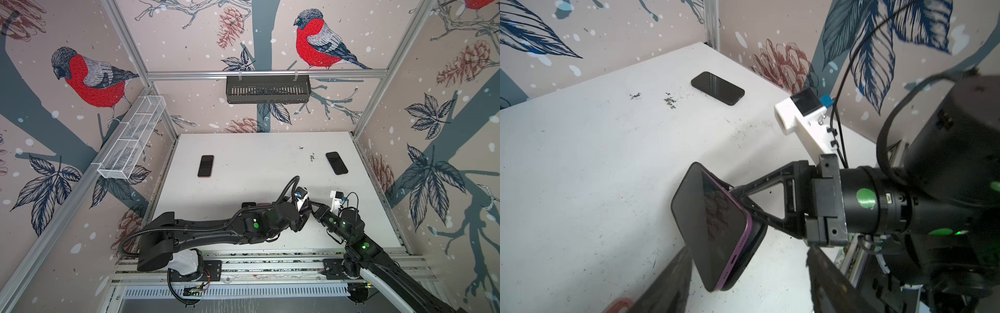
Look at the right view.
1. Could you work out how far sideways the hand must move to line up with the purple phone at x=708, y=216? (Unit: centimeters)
Roughly 4.0 cm left for the purple phone at x=708, y=216.
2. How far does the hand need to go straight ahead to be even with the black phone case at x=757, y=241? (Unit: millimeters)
The black phone case at x=757, y=241: 55 mm.
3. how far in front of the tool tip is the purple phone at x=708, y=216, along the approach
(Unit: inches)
3.0 in.
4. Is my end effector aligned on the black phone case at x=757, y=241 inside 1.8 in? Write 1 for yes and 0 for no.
0
